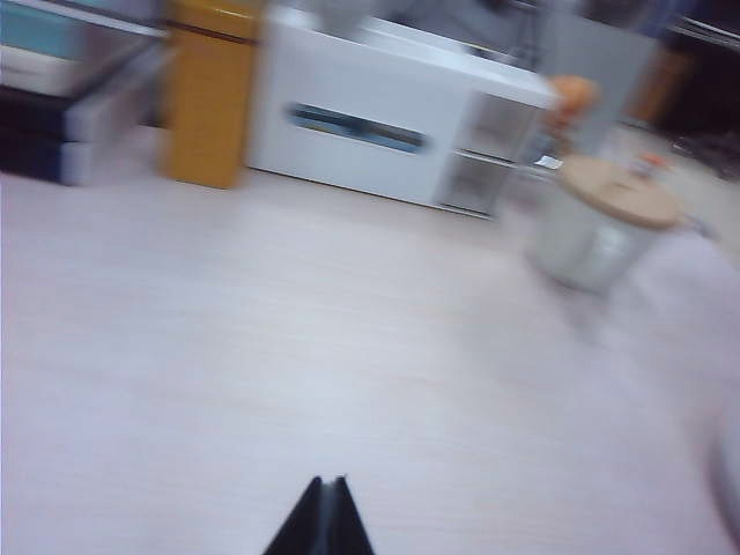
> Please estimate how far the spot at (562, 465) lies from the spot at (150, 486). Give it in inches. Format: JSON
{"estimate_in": 7.9}
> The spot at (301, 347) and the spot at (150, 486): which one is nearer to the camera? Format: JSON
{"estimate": "spot at (150, 486)"}
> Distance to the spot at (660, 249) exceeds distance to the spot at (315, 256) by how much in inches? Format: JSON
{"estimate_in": 6.4}
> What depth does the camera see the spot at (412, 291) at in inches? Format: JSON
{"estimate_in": 14.6}
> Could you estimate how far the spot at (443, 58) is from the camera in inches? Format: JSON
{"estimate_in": 17.2}
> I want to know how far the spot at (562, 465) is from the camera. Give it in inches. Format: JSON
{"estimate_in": 11.0}
